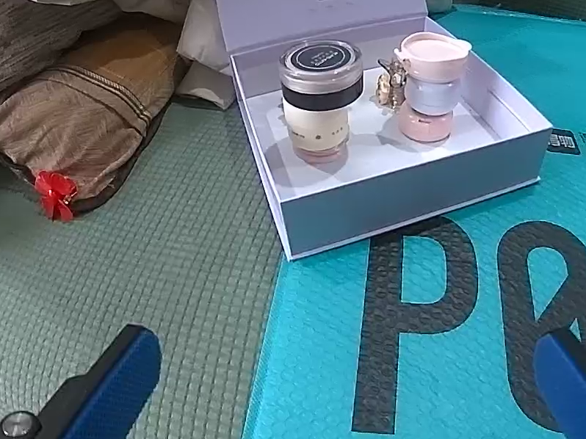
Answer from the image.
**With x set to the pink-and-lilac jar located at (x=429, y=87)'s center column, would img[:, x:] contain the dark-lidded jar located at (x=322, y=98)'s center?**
no

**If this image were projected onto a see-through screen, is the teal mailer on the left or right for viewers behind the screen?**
left

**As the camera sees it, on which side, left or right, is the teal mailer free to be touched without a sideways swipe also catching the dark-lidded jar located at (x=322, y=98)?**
right

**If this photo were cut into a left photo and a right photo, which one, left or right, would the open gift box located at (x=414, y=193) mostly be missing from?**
left

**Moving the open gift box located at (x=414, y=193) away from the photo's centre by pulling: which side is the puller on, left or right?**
right

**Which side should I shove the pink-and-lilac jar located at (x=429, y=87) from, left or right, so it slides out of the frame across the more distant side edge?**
right

